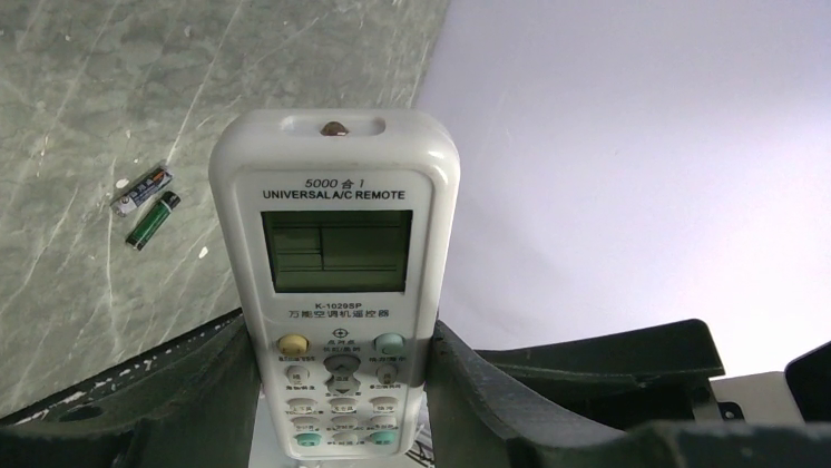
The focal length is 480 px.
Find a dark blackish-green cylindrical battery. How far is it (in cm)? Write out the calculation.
Pixel: (168, 201)
Endpoints: (132, 246), (174, 194)
Span in the image = √((174 - 132)² + (246 - 194)²) = 67 px
Physical span ≈ 4.2 cm
Distance from the camera = focal length × physical span / span in the image = 480 × 4.2 / 67 = 30.1 cm
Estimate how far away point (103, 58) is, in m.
0.233
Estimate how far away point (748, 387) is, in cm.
18.4
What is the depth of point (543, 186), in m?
0.715
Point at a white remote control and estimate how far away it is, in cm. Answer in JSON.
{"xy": [336, 178], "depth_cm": 9.1}
